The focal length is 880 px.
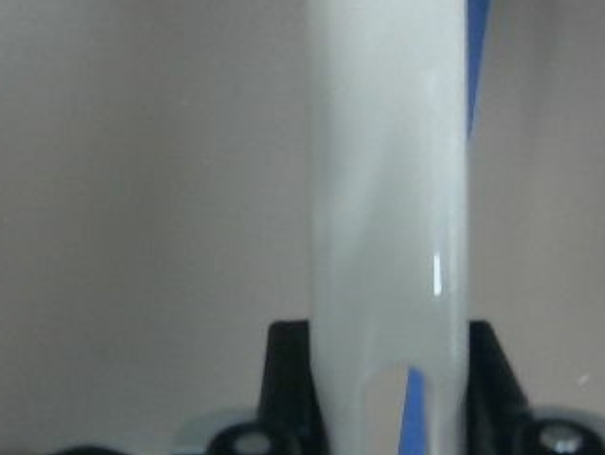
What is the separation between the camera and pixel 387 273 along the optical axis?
13.4cm

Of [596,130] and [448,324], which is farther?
[596,130]

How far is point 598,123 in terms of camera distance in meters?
0.265

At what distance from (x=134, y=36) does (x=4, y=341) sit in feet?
0.417

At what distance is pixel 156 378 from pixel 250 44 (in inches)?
5.23

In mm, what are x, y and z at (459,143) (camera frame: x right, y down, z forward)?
(24, -13, 134)

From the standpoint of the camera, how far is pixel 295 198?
28.4 cm

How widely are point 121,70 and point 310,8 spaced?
0.144m

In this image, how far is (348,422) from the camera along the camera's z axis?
0.139 m

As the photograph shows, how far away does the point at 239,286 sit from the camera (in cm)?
30.2

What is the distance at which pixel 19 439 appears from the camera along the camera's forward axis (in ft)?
1.123

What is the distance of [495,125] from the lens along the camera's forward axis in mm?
267

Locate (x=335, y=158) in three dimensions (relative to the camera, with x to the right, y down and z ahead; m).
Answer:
(0.005, -0.010, 0.132)

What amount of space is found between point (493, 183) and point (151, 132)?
0.109 meters

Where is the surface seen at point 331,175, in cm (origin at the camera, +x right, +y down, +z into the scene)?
(0.4, -0.8, 13.3)

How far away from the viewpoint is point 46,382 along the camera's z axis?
328mm

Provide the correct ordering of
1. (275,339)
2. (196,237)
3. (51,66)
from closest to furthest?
(275,339), (51,66), (196,237)

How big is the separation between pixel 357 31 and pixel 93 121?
6.45 inches

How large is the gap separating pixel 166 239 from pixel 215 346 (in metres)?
0.046

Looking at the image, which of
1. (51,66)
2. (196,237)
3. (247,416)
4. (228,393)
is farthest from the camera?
(228,393)

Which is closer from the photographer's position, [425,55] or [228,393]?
[425,55]

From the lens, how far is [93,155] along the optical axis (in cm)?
27.9
